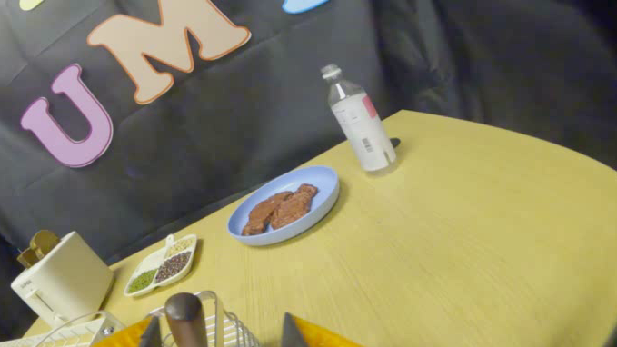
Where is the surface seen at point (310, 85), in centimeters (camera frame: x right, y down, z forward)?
(1.5, -24.0, 69.0)

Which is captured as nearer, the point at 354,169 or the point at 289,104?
the point at 354,169

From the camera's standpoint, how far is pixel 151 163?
27.37 inches

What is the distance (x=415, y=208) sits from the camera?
33.4 centimetres

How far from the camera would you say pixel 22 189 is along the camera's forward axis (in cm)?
60.4

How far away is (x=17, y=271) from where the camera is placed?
568 millimetres

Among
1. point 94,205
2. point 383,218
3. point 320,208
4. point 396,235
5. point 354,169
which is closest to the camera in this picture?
point 396,235

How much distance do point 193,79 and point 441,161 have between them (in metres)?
0.579

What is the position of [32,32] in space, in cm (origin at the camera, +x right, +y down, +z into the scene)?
(-75.7, -55.5, 50.2)

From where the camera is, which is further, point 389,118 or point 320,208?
point 389,118

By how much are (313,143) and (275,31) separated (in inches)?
13.08

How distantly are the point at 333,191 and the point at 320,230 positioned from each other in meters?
0.065

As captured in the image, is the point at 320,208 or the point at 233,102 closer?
the point at 320,208

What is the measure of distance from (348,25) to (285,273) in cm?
65.3

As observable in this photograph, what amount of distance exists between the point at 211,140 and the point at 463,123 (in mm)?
573

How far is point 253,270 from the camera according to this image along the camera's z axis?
34.8 cm

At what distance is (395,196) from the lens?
14.73 inches

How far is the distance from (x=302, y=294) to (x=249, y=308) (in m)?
0.062

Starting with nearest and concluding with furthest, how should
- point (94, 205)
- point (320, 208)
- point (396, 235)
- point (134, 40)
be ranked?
1. point (396, 235)
2. point (320, 208)
3. point (134, 40)
4. point (94, 205)

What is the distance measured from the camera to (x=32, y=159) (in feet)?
1.981

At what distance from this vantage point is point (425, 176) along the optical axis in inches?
15.23

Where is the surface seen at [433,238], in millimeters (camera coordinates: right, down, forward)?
(130, 68, 276)

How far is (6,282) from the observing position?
50.4 cm
